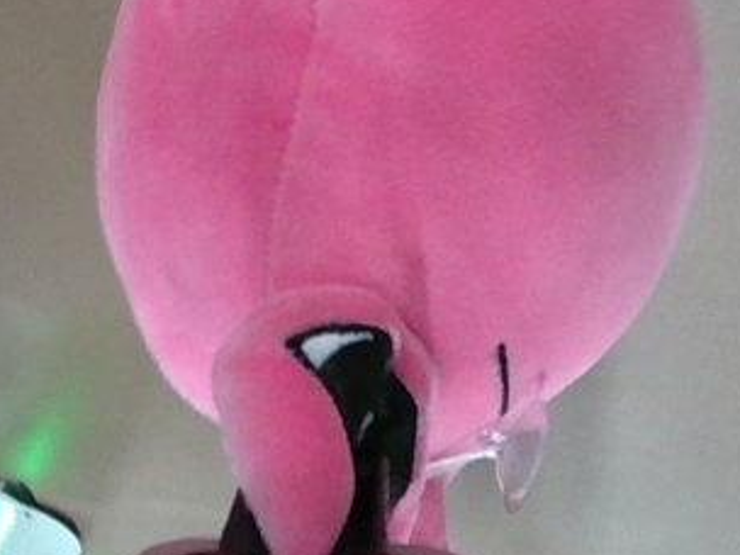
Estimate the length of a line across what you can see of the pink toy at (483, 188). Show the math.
Real span: about 12.2 cm
Edges: (130, 296), (701, 123)
Span in pixels = sqrt((701 - 130)^2 + (296 - 123)^2) = 597 px
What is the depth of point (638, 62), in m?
0.188
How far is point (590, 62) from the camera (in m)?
0.184
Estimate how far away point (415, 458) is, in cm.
15.6
